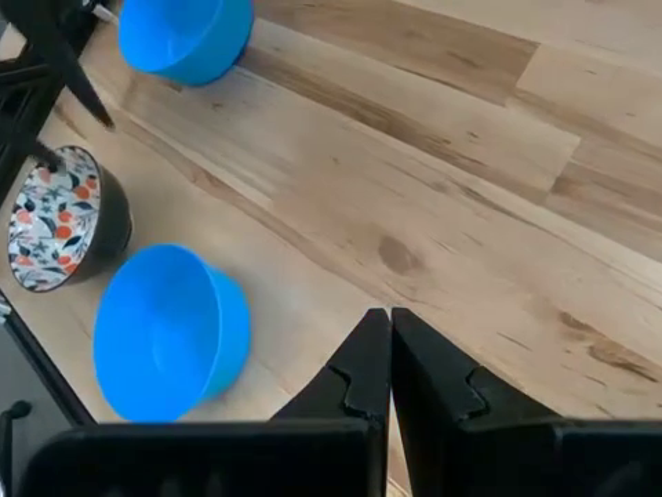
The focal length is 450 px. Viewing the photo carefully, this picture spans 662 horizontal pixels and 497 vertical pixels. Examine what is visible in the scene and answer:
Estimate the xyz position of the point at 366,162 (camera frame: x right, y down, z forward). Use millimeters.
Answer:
(24, -59, 306)

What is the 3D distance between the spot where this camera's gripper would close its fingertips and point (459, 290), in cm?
16.3

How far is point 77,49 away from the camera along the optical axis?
502 millimetres

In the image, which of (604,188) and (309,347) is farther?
(309,347)

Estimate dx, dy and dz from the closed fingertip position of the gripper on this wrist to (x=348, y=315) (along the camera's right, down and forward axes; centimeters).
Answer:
(-0.4, 2.4, 18.3)

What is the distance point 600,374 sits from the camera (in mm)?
218

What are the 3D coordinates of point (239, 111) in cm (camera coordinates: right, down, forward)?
(-7.5, -11.3, 37.2)

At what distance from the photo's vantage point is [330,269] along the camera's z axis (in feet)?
0.999

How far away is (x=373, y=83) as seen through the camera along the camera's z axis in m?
0.315

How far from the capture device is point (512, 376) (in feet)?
0.779

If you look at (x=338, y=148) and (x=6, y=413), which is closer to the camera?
(x=338, y=148)

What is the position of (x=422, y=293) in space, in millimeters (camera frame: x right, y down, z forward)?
(56, 27, 270)

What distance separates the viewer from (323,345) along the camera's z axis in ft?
0.972

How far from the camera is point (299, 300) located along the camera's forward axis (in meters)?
0.312

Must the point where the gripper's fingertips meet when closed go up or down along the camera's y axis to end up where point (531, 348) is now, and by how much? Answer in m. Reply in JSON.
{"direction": "down", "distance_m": 0.035}

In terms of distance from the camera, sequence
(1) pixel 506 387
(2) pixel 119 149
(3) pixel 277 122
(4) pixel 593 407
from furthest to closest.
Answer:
(2) pixel 119 149
(3) pixel 277 122
(4) pixel 593 407
(1) pixel 506 387

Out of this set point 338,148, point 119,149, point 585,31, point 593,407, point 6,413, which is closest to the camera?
point 593,407

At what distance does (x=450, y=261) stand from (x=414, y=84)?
0.123 meters

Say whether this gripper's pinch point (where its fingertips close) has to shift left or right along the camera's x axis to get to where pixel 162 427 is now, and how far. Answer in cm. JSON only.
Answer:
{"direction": "left", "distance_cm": 2.9}

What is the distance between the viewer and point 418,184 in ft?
0.932

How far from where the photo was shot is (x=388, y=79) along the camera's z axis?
309 millimetres

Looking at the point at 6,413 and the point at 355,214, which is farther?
the point at 6,413

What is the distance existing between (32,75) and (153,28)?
0.178m

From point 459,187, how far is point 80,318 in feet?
1.183

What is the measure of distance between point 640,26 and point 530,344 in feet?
0.606

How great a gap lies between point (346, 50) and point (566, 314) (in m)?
0.236

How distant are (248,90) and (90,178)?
16.5 centimetres
